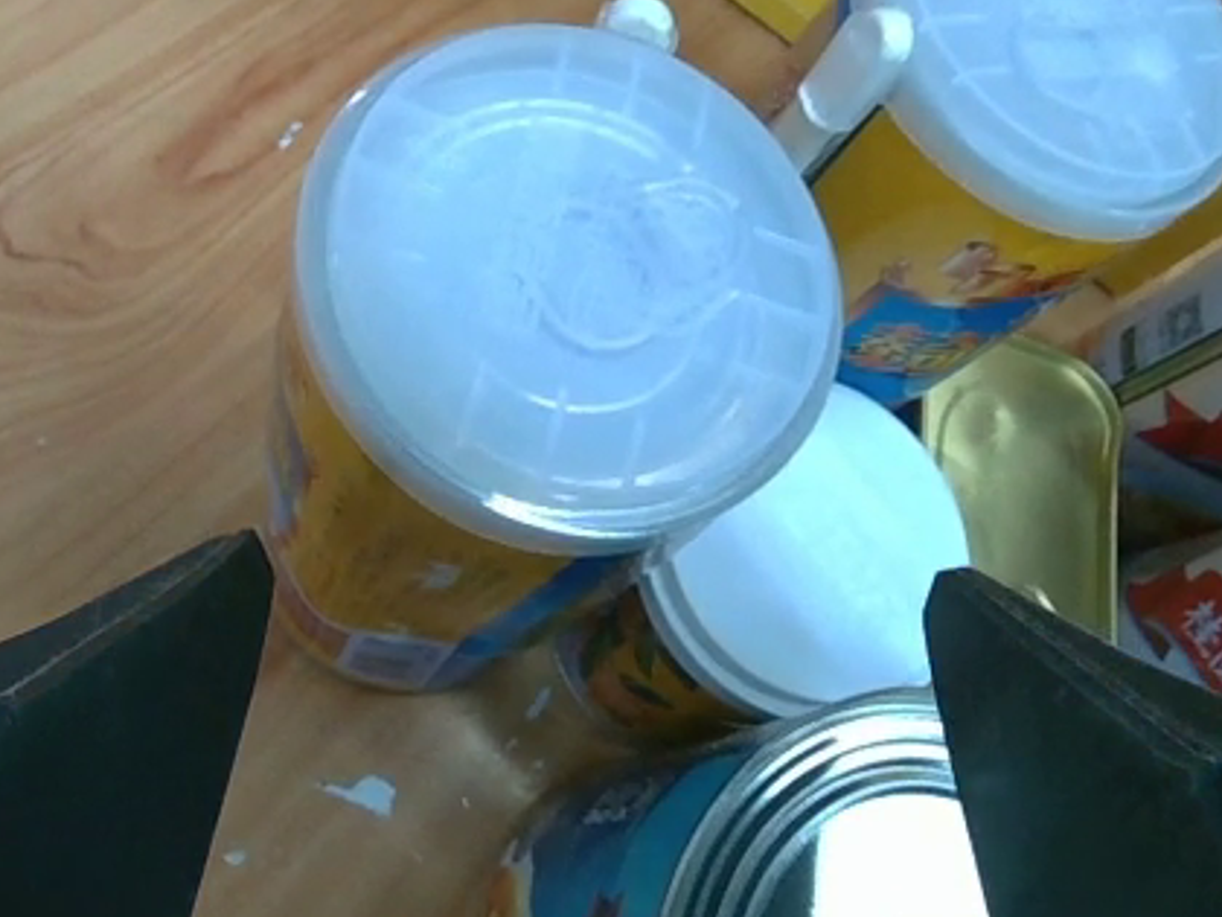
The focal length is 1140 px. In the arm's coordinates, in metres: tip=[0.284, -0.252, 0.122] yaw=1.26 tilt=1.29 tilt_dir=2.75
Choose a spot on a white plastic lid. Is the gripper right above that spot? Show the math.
White plastic lid: at (571, 280)
Where the gripper would land: (594, 576)
Error right in the picture ≈ -0.011 m
Error up in the picture ≈ 0.026 m
Picture right, in the arm's axes = (cos(yaw), sin(yaw)) = (cos(1.26), sin(1.26)) = (0.306, 0.952)
Picture up, in the arm's axes = (-sin(yaw), cos(yaw)) = (-0.952, 0.306)
Move = error right × picture right + error up × picture up = -0.011 × (0.306, 0.952) + 0.026 × (-0.952, 0.306) = (-0.028, -0.003) m
Goal = tip + move = (0.284, -0.252) + (-0.028, -0.003) = (0.256, -0.255) m
Distance to move = √((-0.028)² + (-0.003)²) = 0.028 m
Lined up (within 0.02 m)? 0.028 ≥ 0.02, so no
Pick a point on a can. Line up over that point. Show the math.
Can: at (1063, 112)
Where the gripper would land: (594, 576)
Error right in the picture ≈ 0.061 m
Error up in the picture ≈ 0.067 m
Picture right, in the arm's axes = (cos(yaw), sin(yaw)) = (cos(1.26), sin(1.26)) = (0.306, 0.952)
Picture up, in the arm's axes = (-sin(yaw), cos(yaw)) = (-0.952, 0.306)
Move = error right × picture right + error up × picture up = 0.061 × (0.306, 0.952) + 0.067 × (-0.952, 0.306) = (-0.045, 0.079) m
Goal = tip + move = (0.284, -0.252) + (-0.045, 0.079) = (0.239, -0.173) m
Distance to move = √((-0.045)² + 0.079²) = 0.091 m
Lined up before the move (within 0.02 m)? 0.091 ≥ 0.02, so no
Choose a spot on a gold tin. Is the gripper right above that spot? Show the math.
Gold tin: at (1025, 432)
Where the gripper would land: (594, 576)
Error right in the picture ≈ 0.119 m
Error up in the picture ≈ 0.064 m
Picture right, in the arm's axes = (cos(yaw), sin(yaw)) = (cos(1.26), sin(1.26)) = (0.306, 0.952)
Picture up, in the arm's axes = (-sin(yaw), cos(yaw)) = (-0.952, 0.306)
Move = error right × picture right + error up × picture up = 0.119 × (0.306, 0.952) + 0.064 × (-0.952, 0.306) = (-0.025, 0.133) m
Goal = tip + move = (0.284, -0.252) + (-0.025, 0.133) = (0.259, -0.119) m
Distance to move = √((-0.025)² + 0.133²) = 0.135 m
Lined up (within 0.02 m)? 0.135 ≥ 0.02, so no
